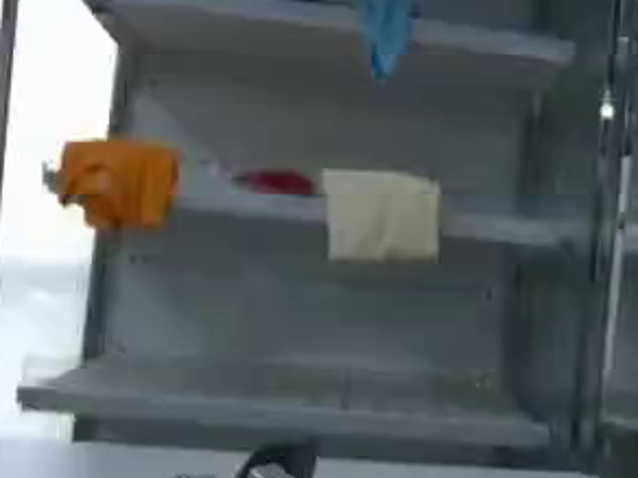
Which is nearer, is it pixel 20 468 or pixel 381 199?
pixel 20 468

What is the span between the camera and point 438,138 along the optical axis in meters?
1.651

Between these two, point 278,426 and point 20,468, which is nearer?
point 20,468

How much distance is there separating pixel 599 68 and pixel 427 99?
505mm

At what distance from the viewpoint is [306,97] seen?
5.486 feet

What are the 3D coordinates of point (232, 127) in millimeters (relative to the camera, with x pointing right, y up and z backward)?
(-182, 243, -1686)

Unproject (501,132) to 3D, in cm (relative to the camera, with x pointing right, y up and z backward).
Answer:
(41.9, 24.6, -164.0)

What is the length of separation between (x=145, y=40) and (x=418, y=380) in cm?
90.3

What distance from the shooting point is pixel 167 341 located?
1652 mm

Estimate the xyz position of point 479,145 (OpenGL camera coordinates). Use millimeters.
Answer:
(369, 215, -1644)

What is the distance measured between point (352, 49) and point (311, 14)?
12.2cm

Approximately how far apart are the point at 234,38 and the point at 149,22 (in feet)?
0.515

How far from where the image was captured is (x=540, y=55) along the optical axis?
131.1 centimetres

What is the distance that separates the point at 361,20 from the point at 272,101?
427mm

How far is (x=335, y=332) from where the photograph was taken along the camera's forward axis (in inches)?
64.00

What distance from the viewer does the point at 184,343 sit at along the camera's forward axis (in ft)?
5.412

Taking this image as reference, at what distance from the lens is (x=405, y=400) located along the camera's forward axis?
1387 millimetres

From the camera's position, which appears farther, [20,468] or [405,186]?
[405,186]

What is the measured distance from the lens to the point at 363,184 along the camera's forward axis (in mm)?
1267

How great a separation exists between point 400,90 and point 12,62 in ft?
2.539

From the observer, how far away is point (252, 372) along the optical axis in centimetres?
153.9
